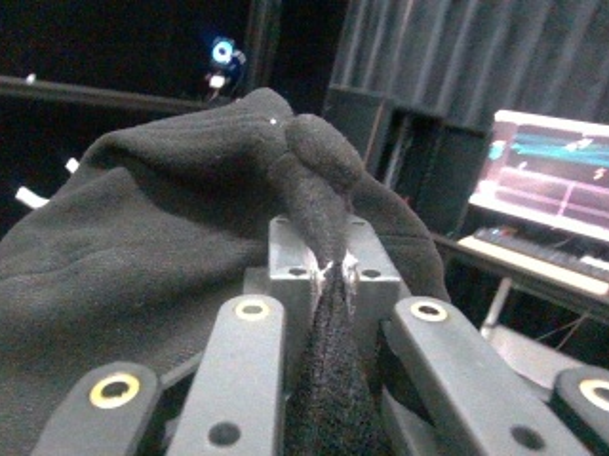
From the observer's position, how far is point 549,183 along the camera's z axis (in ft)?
4.817

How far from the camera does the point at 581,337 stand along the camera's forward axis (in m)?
1.710

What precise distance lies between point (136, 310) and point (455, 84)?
204.0 centimetres

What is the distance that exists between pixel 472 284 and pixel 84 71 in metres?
1.892

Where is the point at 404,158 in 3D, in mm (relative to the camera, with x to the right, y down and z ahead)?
(494, -347, 2105)

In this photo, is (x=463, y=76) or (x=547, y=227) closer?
(x=547, y=227)

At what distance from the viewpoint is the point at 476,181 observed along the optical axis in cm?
160.5

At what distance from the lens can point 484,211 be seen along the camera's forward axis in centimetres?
161.3

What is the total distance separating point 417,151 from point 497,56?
1.682 ft

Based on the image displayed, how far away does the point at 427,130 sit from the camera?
2.020m

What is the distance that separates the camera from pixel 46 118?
1.028 metres

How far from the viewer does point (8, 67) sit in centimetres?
96.9

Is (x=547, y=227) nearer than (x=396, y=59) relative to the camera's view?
Yes

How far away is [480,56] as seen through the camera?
6.026ft

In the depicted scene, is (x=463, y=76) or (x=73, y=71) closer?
(x=73, y=71)

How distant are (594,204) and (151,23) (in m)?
1.510

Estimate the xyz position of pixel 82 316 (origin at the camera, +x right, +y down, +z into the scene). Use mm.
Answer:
(-56, 22, 101)
